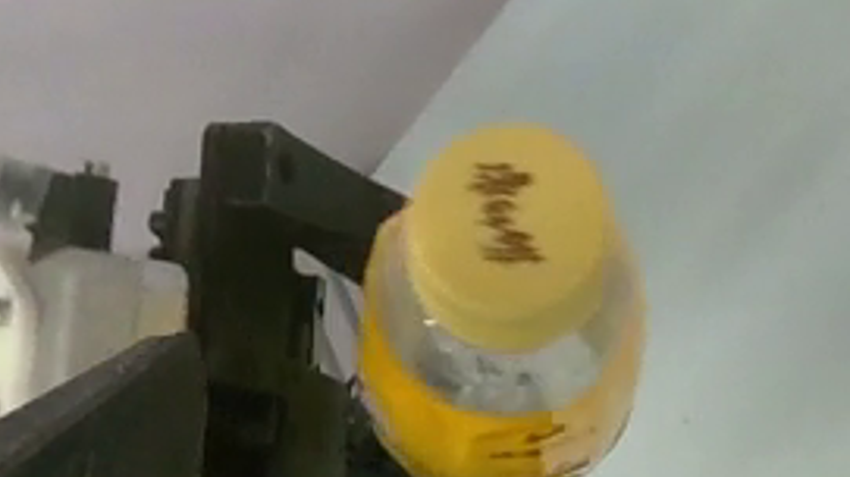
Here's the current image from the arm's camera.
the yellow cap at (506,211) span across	1.2 inches
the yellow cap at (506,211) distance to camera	7.0 inches
